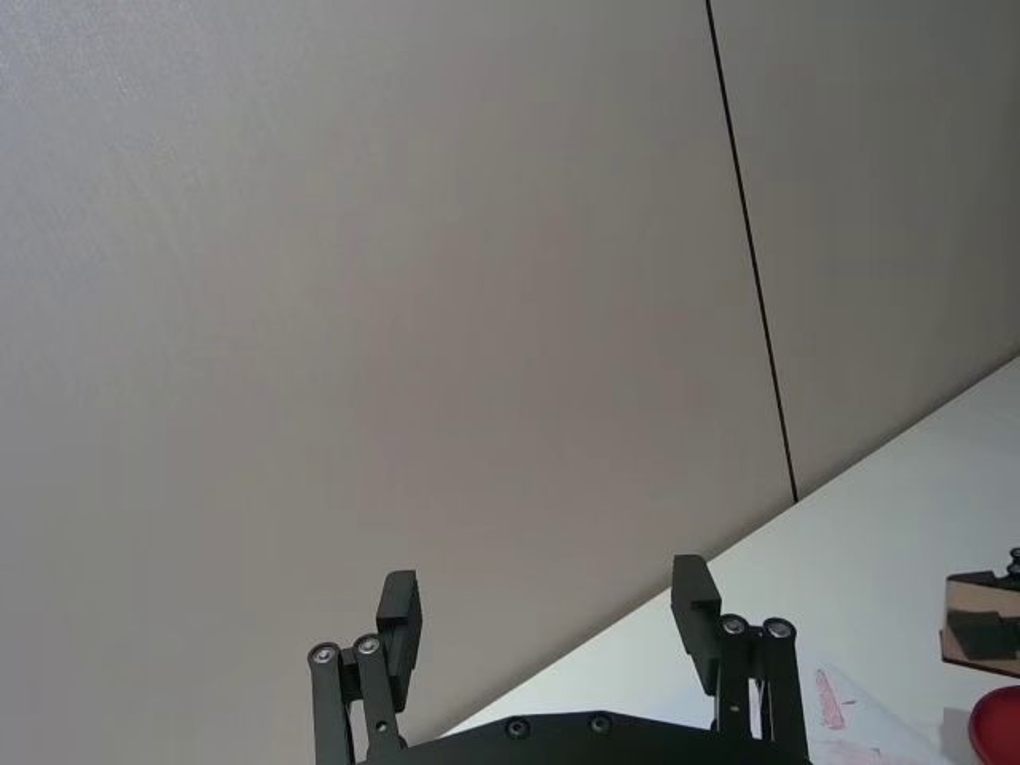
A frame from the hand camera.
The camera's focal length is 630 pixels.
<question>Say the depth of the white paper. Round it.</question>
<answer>about 0.32 metres</answer>
